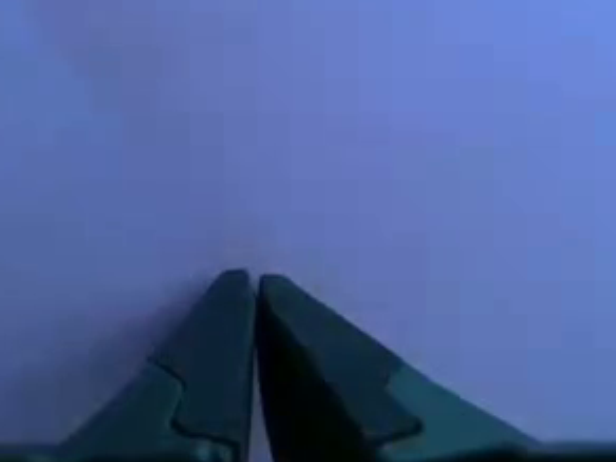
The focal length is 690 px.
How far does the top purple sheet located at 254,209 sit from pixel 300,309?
2.1 cm.
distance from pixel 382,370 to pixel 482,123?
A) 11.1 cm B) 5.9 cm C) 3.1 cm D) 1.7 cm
B) 5.9 cm
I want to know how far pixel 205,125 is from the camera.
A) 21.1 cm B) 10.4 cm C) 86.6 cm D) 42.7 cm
B) 10.4 cm
